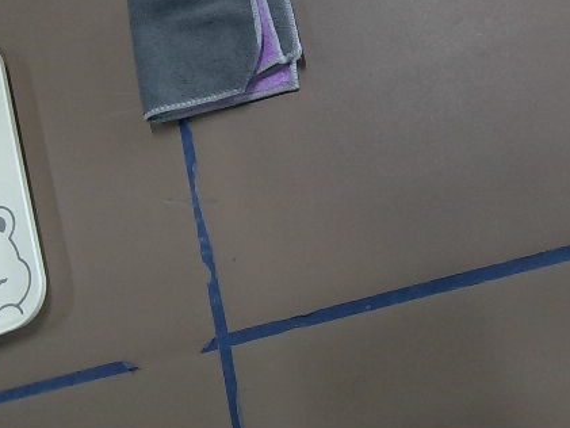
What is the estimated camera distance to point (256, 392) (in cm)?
46.1

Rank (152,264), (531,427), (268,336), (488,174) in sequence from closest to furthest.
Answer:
(531,427) → (488,174) → (268,336) → (152,264)

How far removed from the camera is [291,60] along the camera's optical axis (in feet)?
1.582

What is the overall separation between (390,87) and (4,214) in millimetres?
345

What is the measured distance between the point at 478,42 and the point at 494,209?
0.123 m

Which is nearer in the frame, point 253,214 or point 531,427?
point 531,427

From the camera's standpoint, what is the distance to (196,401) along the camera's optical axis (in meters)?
0.475

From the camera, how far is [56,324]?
0.525 meters

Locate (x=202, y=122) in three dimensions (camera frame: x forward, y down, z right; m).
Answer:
(0.509, -0.073, -0.066)

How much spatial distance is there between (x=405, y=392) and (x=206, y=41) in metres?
0.308

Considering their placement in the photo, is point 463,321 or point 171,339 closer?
point 463,321

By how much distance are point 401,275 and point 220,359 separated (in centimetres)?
15.0

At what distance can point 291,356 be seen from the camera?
0.456m

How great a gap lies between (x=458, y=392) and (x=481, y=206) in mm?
127

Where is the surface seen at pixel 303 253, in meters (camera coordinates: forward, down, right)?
(0.464, 0.030, 0.014)

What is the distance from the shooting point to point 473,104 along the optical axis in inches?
17.29

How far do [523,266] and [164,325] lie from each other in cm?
27.1

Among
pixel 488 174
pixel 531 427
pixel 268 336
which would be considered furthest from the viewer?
pixel 268 336

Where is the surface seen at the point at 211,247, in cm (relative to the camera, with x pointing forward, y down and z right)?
(49.0, 2.6, -5.6)

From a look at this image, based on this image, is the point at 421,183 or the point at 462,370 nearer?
the point at 462,370

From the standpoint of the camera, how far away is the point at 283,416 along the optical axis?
0.451 m

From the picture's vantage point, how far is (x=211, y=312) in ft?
1.581

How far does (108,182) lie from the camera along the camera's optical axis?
0.529 meters
